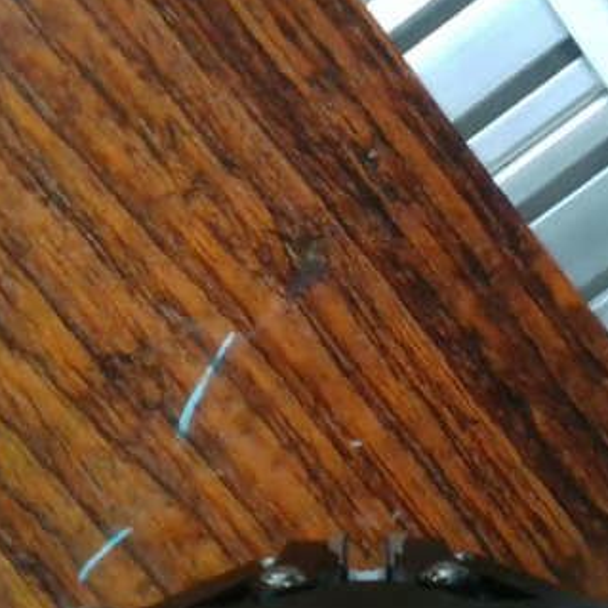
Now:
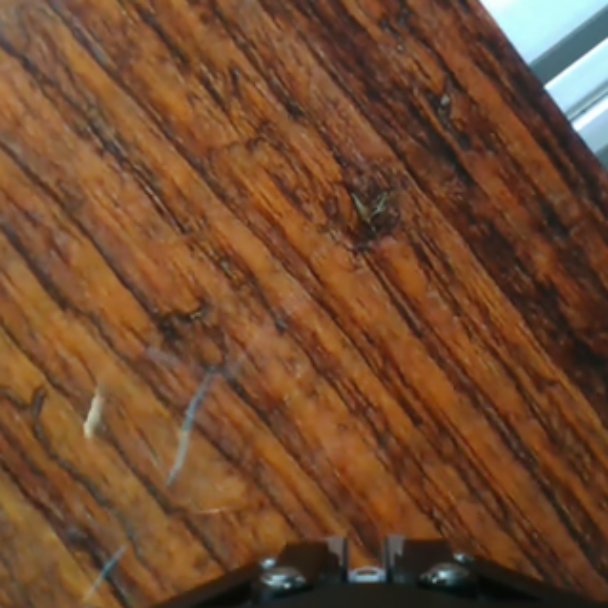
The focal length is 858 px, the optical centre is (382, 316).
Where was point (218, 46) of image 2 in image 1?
[155, 102]
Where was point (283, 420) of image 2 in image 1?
[219, 455]
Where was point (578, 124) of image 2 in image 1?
[499, 178]
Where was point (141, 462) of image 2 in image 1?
[85, 493]
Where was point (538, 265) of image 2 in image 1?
[461, 311]
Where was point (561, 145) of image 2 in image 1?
[482, 198]
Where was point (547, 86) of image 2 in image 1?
[470, 142]
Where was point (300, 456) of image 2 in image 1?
[236, 489]
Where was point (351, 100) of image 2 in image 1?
[283, 153]
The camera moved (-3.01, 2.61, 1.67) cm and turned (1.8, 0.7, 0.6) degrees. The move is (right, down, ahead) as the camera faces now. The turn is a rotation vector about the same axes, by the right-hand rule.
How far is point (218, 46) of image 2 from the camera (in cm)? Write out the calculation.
Same point in image 1: (155, 102)
Lens distortion: small
With the camera's turn undone = (155, 102) rotated by (-1.8, -0.7, -0.6) degrees = (143, 132)
Parallax in y = 132 - 46 = 86 px
Pixels from centre = 132 - 316 = -184 px
Depth = (focal length · move down - pixels from centre · move ahead) / parallax = (858 · 2.61 - (-184) · 1.67) / 86 = (2239.38 - (-307.28)) / 86 = 2546.66 / 86 = 29.6 cm
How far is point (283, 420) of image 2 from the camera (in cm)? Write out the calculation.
Same point in image 1: (219, 455)
Lens distortion: small
With the camera's turn undone = (219, 455) rotated by (-1.8, -0.7, -0.6) degrees = (209, 485)
Parallax in x = 209 - 283 = -74 px
Pixels from centre = 209 - 382 = -173 px
Depth = (focal length · move right - pixels from centre · move ahead) / parallax = (858 · (-3.01) - (-173) · 1.67) / (-74) = (-2582.58 - (-288.91)) / (-74) = -2293.67 / (-74) = 31.0 cm
